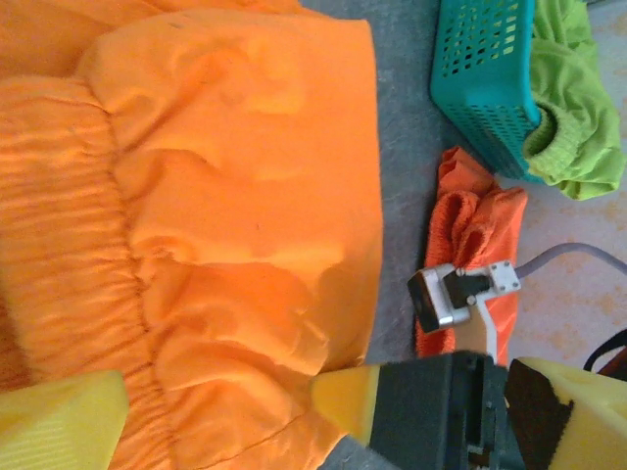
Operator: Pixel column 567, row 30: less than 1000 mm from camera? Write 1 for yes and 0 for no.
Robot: 1
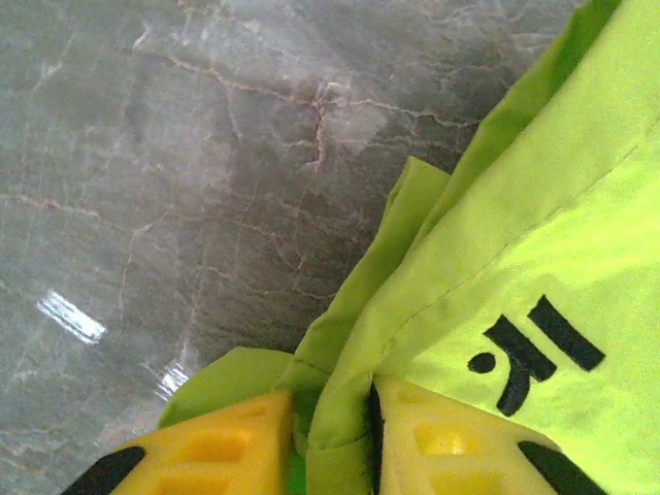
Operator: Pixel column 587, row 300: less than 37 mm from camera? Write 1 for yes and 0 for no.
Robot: 0
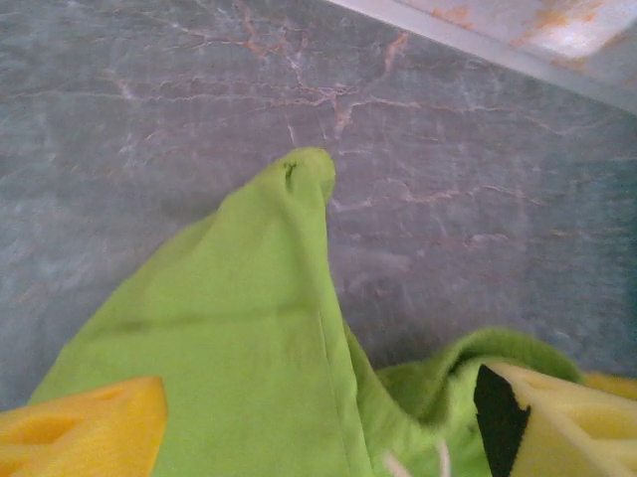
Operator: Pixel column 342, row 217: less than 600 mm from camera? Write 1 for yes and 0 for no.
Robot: 1
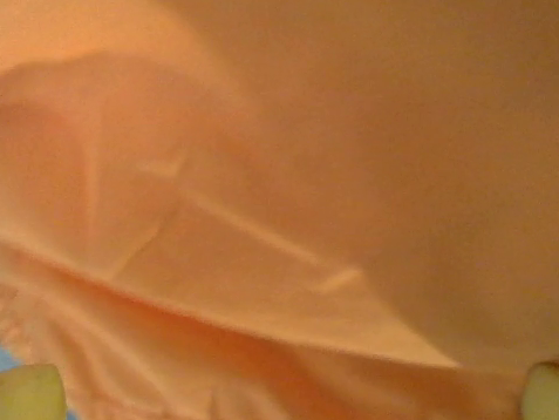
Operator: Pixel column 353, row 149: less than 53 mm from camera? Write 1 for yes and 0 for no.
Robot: 0
